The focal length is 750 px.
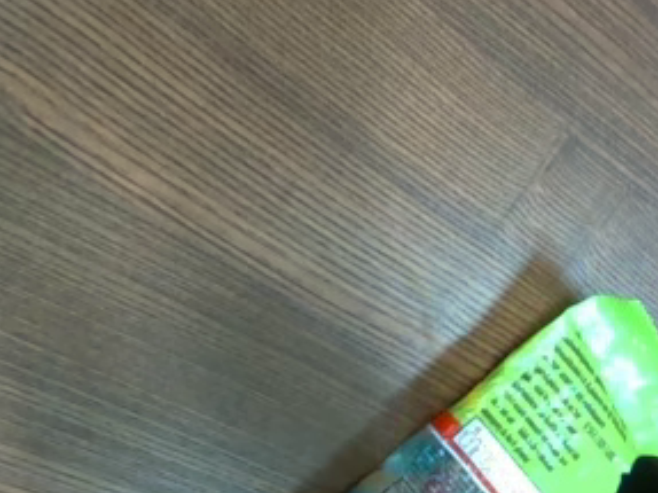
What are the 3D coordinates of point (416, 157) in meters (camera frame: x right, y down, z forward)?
(0.028, -0.030, 0.252)

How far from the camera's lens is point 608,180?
0.284 m

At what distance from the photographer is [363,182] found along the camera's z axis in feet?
0.810

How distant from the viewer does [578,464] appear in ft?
0.954

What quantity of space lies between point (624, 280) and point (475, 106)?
0.328 ft

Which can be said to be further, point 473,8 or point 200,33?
point 473,8

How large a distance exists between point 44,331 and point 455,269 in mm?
141

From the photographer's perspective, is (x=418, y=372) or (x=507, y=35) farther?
(x=418, y=372)

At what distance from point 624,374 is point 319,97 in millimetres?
163

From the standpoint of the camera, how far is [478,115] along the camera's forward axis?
25.6 centimetres

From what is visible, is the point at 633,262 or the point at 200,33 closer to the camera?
the point at 200,33

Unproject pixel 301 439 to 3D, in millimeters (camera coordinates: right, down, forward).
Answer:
(-10, 69, 267)

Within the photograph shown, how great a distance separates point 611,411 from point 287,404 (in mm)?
126

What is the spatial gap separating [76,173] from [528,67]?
0.153 metres

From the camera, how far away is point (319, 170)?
24.0 centimetres

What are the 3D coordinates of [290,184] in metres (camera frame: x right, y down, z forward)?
(-0.013, -0.020, 0.238)

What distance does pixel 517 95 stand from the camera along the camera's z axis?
259 mm

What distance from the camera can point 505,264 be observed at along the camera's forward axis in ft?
0.911

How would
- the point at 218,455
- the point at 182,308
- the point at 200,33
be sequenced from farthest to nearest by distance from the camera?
the point at 218,455
the point at 182,308
the point at 200,33

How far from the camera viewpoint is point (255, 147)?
0.230 meters

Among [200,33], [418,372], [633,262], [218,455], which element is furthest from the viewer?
[633,262]

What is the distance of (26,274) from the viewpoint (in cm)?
21.5

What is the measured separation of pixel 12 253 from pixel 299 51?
4.13 inches
